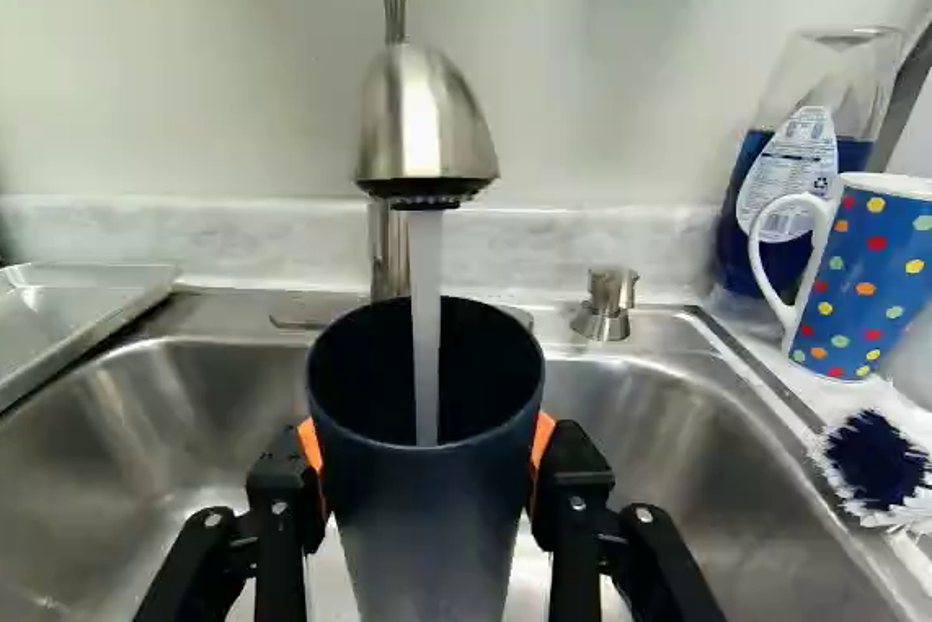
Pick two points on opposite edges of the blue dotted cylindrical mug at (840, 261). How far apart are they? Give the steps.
True span ≈ 15.3 cm
Edges: (840, 175), (840, 379)
Apparent span = 379 - 175 = 204 px
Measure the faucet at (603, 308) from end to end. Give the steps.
True span ≈ 6.7 cm
Edges: (598, 340), (611, 266)
Apparent span = √((611 - 598)² + (340 - 266)²) = 75 px
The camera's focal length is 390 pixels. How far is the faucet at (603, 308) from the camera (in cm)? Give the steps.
Distance from the camera = focal length × true span / apparent span = 390 × 6.7 / 75 = 34.8 cm
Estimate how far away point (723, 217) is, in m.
0.366
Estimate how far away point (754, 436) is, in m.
0.256
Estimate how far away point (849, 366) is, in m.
0.289
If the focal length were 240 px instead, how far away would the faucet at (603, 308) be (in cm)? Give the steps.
Distance from the camera = focal length × true span / apparent span = 240 × 6.7 / 75 = 21.4 cm
